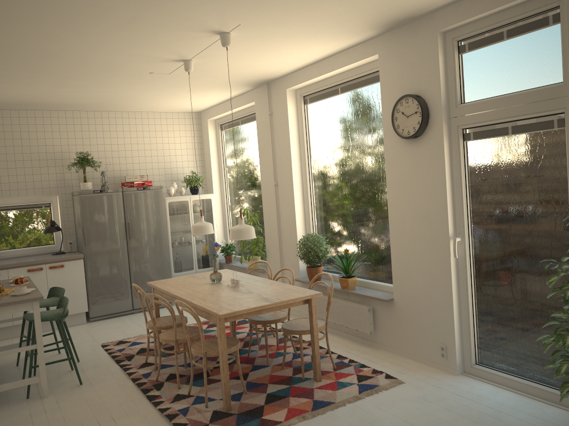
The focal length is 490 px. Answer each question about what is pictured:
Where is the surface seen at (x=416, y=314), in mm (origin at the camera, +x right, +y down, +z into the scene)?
(1151, 916, 4298)

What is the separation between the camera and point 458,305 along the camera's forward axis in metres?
3.98

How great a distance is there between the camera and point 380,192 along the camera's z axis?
4793mm

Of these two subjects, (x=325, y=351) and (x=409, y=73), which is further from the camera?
(x=325, y=351)

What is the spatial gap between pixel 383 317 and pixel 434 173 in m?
1.50

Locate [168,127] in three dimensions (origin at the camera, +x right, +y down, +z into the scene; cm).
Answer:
(-180, -126, 763)

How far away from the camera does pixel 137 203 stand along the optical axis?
22.5 feet

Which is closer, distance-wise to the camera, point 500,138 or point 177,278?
point 500,138

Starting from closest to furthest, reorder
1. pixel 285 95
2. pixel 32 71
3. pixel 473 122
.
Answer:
pixel 473 122
pixel 32 71
pixel 285 95

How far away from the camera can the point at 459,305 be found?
3988mm

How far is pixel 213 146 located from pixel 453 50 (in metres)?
4.63

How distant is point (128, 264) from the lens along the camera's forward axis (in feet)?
22.3

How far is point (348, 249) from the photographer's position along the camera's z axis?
500cm

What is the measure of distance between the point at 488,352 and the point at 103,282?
490 centimetres

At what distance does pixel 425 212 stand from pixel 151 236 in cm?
420

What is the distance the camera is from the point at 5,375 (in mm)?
4765

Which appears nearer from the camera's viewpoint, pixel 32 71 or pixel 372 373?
pixel 372 373

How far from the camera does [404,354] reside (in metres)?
4.46

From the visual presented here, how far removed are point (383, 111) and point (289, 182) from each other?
69.1 inches

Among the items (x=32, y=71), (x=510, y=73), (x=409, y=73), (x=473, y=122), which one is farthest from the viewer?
(x=32, y=71)

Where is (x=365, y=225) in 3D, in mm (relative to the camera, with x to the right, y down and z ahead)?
(826, 165, 5032)

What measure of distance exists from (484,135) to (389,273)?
66.1 inches

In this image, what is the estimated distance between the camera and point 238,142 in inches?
286
